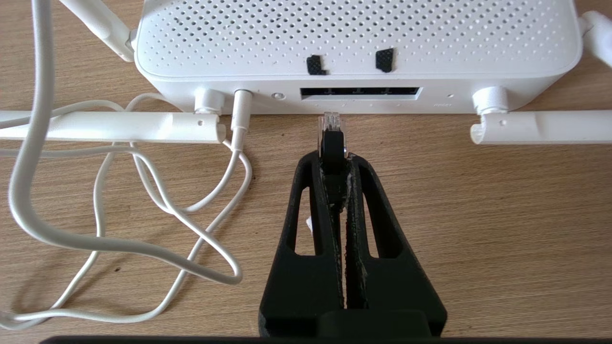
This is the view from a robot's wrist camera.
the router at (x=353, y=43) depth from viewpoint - 14 centimeters.
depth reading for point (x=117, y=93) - 18 centimeters.
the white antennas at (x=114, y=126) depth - 14 centimeters.
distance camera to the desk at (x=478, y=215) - 15 centimeters.
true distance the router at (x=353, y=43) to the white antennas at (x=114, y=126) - 12 centimeters.
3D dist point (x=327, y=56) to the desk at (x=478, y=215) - 10 centimeters.
